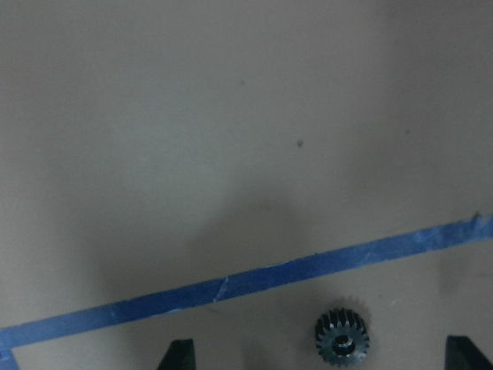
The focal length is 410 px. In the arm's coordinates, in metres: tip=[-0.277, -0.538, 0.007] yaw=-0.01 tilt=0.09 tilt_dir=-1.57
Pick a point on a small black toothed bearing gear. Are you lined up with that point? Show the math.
Small black toothed bearing gear: pixel (341, 335)
Where the gripper would land: (315, 331)
Offset right in the picture ~ 0.010 m
Offset up in the picture ~ -0.001 m
Picture right, in the arm's axes = (cos(yaw), sin(yaw)) = (cos(-0.01), sin(-0.01)) = (1.000, -0.010)
Picture up, in the arm's axes = (-sin(yaw), cos(yaw)) = (0.010, 1.000)
Move = offset right * picture right + offset up * picture up = 0.010 * (1.000, -0.010) + (-0.001) * (0.010, 1.000) = (0.010, -0.001) m
Target = tip + move = (-0.277, -0.538) + (0.010, -0.001) = (-0.267, -0.539) m
Distance to move = sqrt(0.010**2 + (-0.001)**2) = 0.010 m
Lined up (within 0.02 m)? 0.010 < 0.02, so yes
